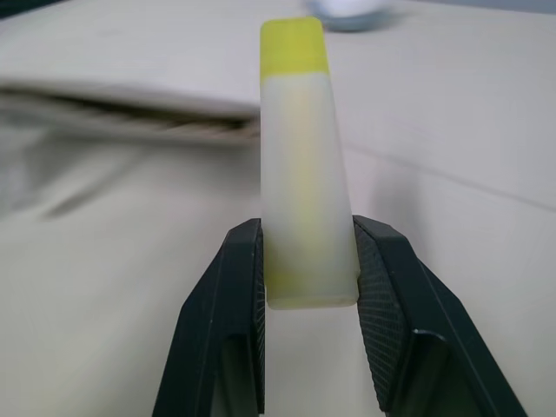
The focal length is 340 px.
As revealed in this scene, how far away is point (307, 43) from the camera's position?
0.380 ft

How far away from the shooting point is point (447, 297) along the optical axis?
0.063 metres

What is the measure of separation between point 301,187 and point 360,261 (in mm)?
25

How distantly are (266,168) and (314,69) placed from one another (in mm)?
39

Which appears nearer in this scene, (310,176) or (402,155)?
(310,176)

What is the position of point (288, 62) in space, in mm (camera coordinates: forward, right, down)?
(113, 5, -48)

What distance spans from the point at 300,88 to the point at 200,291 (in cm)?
7.2

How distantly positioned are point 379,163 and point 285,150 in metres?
0.157

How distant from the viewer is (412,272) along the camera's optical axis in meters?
0.067

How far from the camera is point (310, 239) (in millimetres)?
87

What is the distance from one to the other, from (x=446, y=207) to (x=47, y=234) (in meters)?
0.245

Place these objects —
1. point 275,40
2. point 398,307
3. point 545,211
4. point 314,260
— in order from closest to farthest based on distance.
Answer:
1. point 398,307
2. point 314,260
3. point 275,40
4. point 545,211

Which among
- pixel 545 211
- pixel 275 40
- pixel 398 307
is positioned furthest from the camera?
pixel 545 211

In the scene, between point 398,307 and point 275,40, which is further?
point 275,40

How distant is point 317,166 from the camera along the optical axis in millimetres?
96

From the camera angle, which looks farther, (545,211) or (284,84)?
(545,211)

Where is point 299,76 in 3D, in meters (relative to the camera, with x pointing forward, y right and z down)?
(0.110, 0.008, -0.042)

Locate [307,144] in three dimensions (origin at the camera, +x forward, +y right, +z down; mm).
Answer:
(99, 10, -18)

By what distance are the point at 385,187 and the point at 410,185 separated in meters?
0.016

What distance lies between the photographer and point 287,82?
0.109m

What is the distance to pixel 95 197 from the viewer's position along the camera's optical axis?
23.0 centimetres

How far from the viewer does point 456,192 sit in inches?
8.39

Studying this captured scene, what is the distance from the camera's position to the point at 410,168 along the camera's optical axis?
0.761 feet
